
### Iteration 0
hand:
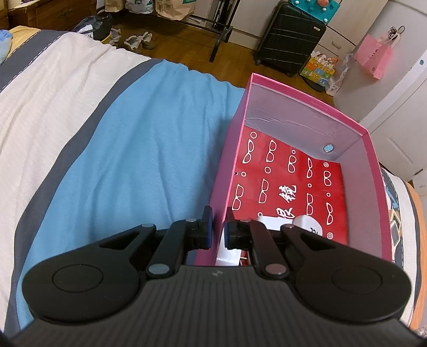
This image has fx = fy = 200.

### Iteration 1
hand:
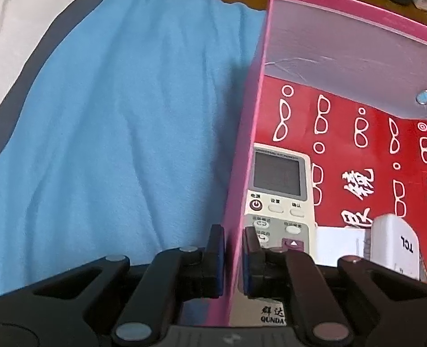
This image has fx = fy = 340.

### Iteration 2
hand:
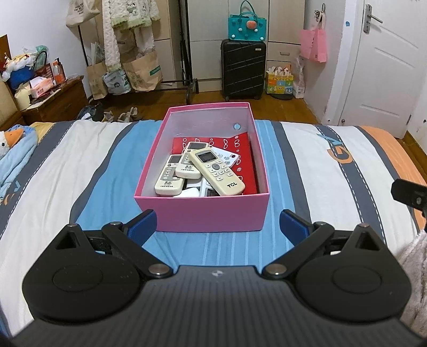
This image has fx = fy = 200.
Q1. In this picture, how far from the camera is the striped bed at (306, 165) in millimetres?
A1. 453 millimetres from the camera.

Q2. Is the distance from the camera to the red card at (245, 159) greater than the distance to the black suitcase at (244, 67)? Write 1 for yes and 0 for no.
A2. 0

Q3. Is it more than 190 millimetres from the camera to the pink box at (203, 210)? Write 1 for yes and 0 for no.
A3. 1

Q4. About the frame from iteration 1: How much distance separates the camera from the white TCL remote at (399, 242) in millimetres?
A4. Depth: 190 millimetres.

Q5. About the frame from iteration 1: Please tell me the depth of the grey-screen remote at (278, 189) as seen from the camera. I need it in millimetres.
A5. That's 213 millimetres.

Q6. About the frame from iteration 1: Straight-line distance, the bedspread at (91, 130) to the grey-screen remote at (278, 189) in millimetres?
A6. Just about 150 millimetres.

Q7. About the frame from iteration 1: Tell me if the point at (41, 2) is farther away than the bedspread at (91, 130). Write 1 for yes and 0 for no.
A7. 1

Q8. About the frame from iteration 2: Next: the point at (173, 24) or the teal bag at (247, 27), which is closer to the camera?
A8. The teal bag at (247, 27) is the nearer one.

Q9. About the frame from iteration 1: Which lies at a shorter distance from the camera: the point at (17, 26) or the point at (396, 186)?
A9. The point at (396, 186) is nearer the lens.

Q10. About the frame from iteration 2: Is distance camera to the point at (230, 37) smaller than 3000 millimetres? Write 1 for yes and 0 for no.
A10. 1

